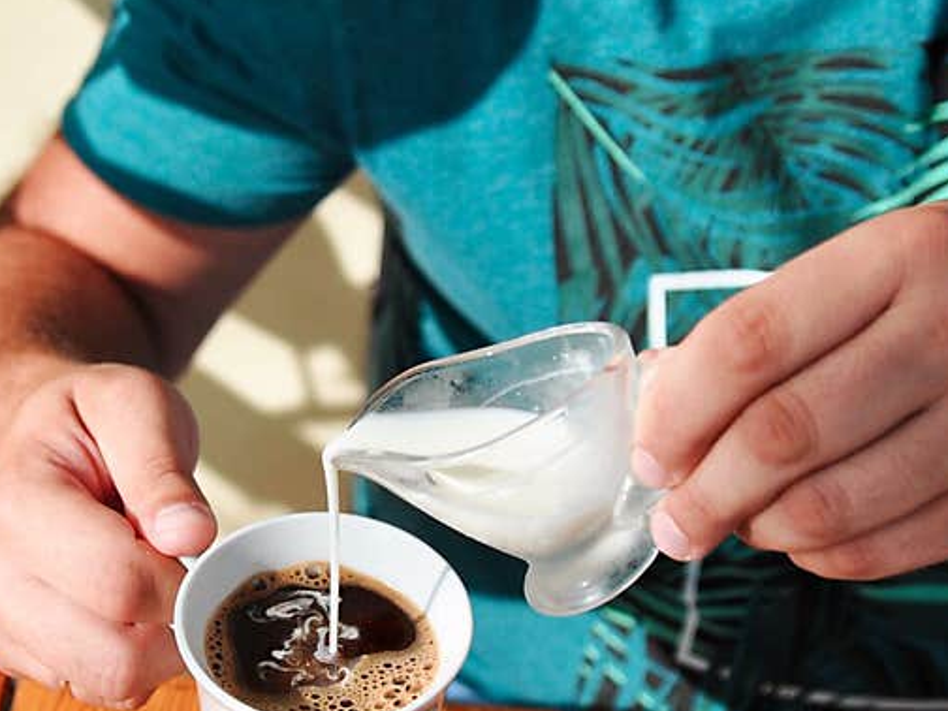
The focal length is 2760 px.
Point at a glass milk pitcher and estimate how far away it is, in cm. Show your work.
Location: (520, 458)
Endpoints: (384, 386), (655, 548)
Span in the image = sqrt((655 - 384)^2 + (548 - 386)^2) = 316 px
True span ≈ 8.5 cm
Distance from the camera = focal length * true span / span in the image = 2760 * 8.5 / 316 = 74.2 cm
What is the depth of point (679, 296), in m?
0.91
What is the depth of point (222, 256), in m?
1.03
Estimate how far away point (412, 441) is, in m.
0.74
